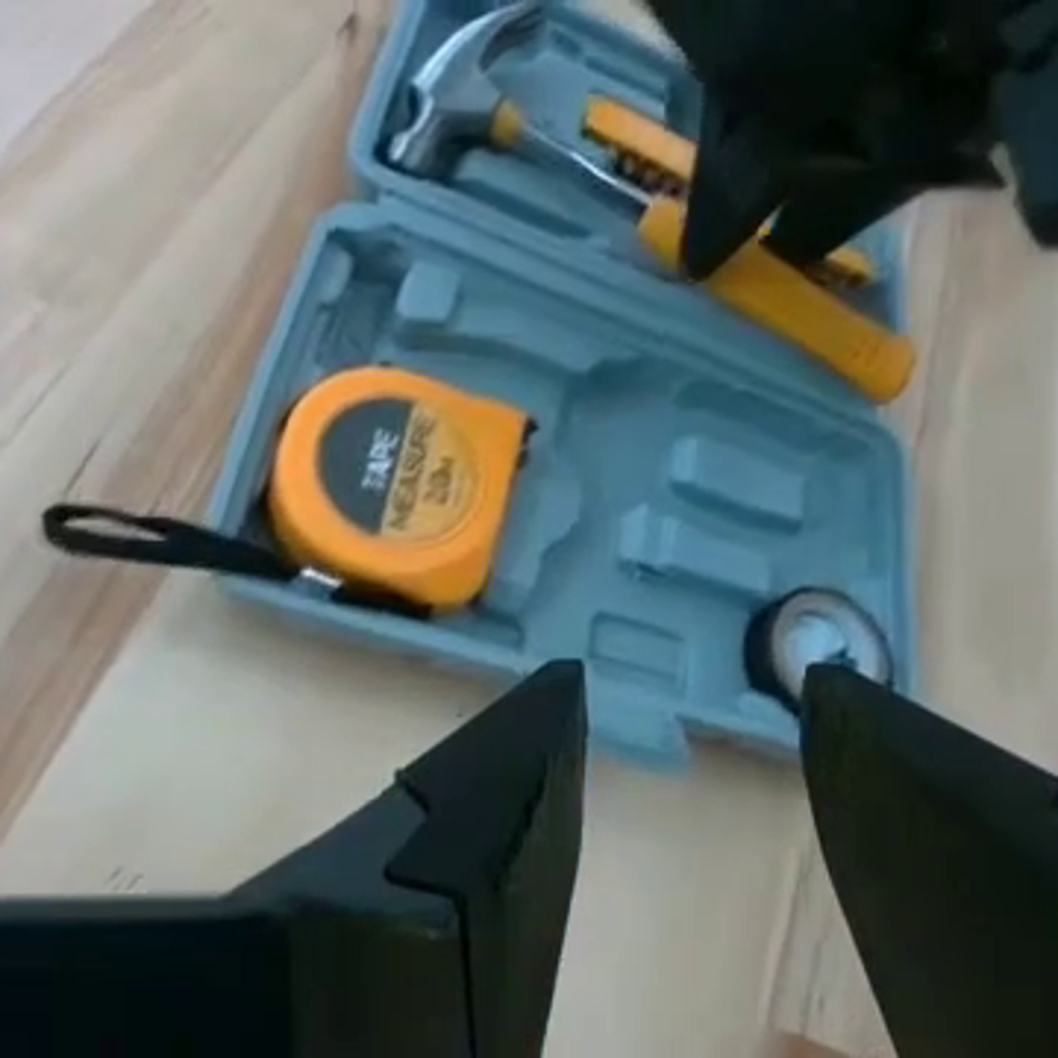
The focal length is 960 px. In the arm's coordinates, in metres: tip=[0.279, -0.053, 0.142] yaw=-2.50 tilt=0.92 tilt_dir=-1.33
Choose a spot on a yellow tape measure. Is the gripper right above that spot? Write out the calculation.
Yellow tape measure: pixel (398, 486)
Where the gripper would land: (389, 868)
Offset right in the image: about -0.015 m
Offset up in the image: about 0.087 m
Image right, in the arm's axes = (cos(yaw), sin(yaw)) = (cos(-2.50), sin(-2.50)) = (-0.801, -0.598)
Image up, in the arm's axes = (-sin(yaw), cos(yaw)) = (0.598, -0.801)
Move = offset right * image right + offset up * image up = -0.015 * (-0.801, -0.598) + 0.087 * (0.598, -0.801) = (0.064, -0.061) m
Target = tip + move = (0.279, -0.053) + (0.064, -0.061) = (0.343, -0.114) m
Length of the move = sqrt(0.064^2 + (-0.061)^2) = 0.088 m
Lined up (within 0.02 m)? 0.088 >= 0.02, so no
